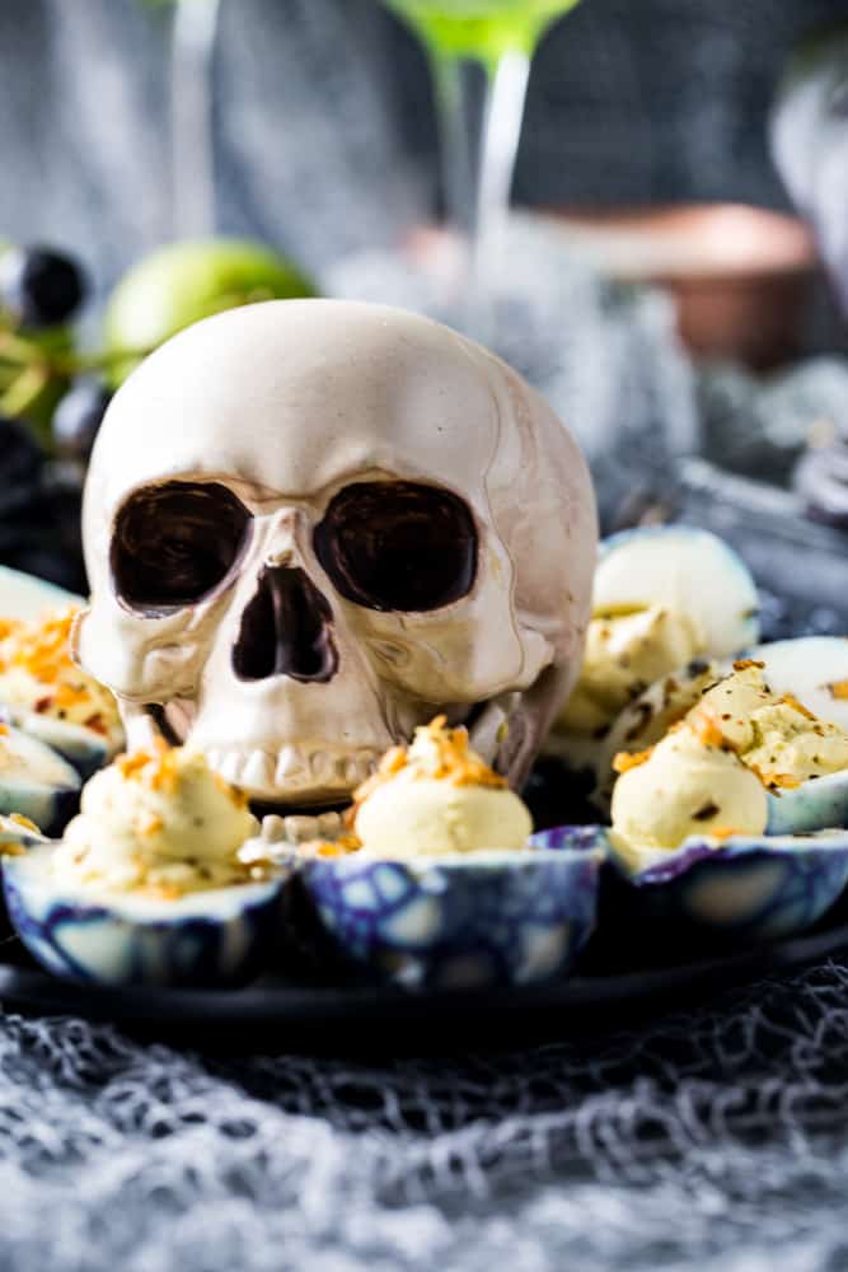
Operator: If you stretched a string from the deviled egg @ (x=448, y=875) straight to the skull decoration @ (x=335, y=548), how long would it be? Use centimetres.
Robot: It's about 8.1 cm.
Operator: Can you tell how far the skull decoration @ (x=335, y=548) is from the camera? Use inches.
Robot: Depth: 19.1 in.
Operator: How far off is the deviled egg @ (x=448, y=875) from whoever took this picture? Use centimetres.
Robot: I'd say 42.6 cm.
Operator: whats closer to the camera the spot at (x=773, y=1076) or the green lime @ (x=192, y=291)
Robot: The spot at (x=773, y=1076) sits closer.
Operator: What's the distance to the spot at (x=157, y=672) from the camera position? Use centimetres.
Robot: 48.9 cm or so.
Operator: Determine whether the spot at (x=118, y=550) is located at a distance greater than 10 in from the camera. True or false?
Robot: true
